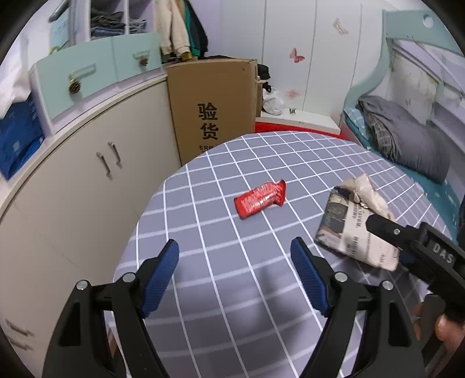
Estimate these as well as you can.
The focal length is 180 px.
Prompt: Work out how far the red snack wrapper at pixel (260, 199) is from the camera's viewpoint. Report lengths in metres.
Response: approx. 0.211 metres

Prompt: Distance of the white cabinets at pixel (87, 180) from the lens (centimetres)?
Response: approx. 45.8 centimetres

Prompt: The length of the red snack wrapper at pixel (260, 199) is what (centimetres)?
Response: approx. 6.9 centimetres

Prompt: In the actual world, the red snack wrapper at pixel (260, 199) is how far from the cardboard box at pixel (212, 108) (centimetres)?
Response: approx. 78.9 centimetres

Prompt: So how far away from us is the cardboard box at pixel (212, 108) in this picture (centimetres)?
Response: approx. 84.2 centimetres

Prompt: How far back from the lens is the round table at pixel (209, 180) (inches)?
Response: approx. 10.0 inches

